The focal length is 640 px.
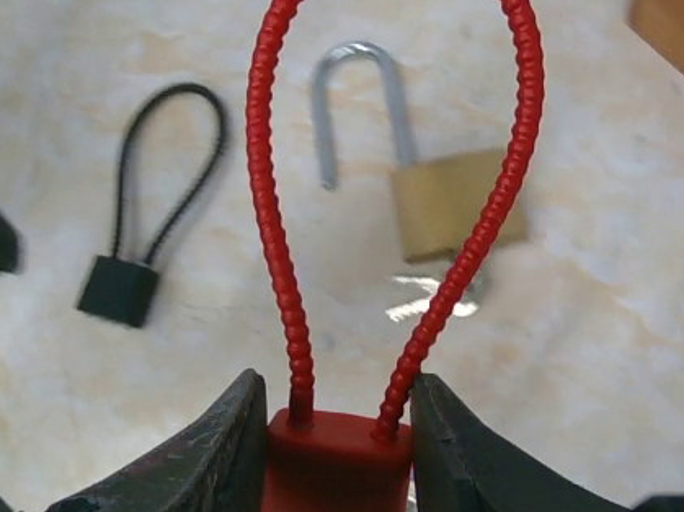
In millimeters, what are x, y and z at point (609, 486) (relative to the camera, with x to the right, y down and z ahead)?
(113, 97, 259)

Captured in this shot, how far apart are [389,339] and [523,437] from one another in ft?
0.24

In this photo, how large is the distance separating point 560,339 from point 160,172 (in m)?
0.23

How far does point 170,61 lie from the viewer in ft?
1.24

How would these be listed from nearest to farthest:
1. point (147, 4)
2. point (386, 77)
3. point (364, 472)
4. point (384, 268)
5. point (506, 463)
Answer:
point (506, 463)
point (364, 472)
point (384, 268)
point (386, 77)
point (147, 4)

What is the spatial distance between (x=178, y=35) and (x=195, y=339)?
181mm

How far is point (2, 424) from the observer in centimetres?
33.8

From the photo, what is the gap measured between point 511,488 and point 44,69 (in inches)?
15.95

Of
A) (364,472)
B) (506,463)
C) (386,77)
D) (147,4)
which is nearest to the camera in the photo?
(506,463)

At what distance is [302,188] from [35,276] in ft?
0.52

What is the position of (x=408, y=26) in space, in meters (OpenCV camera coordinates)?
(0.036, -0.121, 0.346)

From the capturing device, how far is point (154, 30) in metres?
0.39

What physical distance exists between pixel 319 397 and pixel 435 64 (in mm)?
179

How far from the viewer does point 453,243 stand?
28.8cm

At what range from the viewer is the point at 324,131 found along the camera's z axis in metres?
0.34

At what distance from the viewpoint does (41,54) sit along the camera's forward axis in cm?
40.4

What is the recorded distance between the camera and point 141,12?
0.39 m

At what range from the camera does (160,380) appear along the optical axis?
0.32 m

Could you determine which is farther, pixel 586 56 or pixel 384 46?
pixel 384 46

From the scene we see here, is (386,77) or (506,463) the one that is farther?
(386,77)

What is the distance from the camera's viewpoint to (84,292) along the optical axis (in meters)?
0.33

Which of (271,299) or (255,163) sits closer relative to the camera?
(255,163)

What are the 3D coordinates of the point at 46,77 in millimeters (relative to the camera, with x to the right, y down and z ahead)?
(-178, -107, 398)
